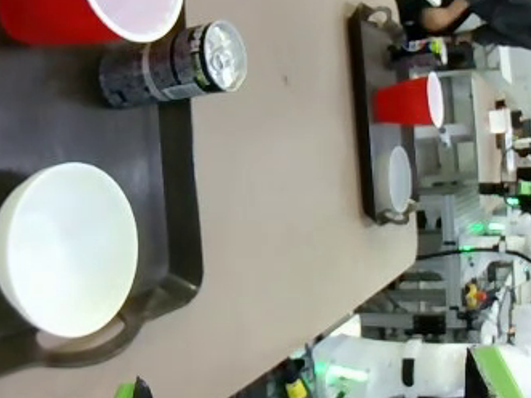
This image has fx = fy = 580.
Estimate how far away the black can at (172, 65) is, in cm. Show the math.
Physical size ~ 12.6 cm
Edge pixels: (98, 78), (245, 53)
Size in pixels = sqrt((245 - 98)**2 + (78 - 53)**2) = 149 px
Distance from the camera = focal length * physical size / size in pixels = 580 * 12.6 / 149 = 49.0 cm
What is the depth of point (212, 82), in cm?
44.9
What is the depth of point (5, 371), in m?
0.343
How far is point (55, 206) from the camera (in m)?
0.365
